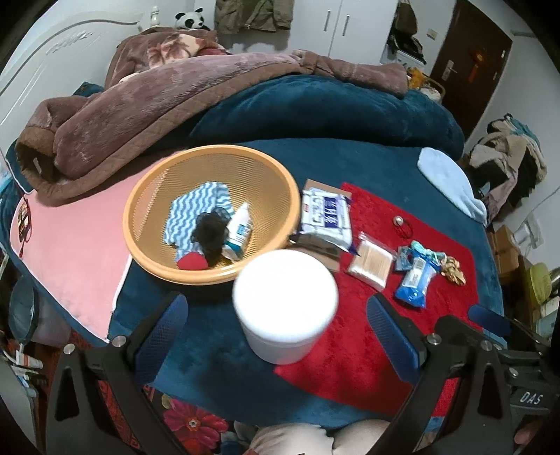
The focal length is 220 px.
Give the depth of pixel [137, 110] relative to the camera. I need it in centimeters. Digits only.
35.6
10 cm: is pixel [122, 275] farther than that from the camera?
yes
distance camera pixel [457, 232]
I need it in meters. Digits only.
0.475
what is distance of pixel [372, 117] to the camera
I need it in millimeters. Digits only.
592
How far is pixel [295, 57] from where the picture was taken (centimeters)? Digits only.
68.4
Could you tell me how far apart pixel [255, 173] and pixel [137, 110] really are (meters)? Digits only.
0.334
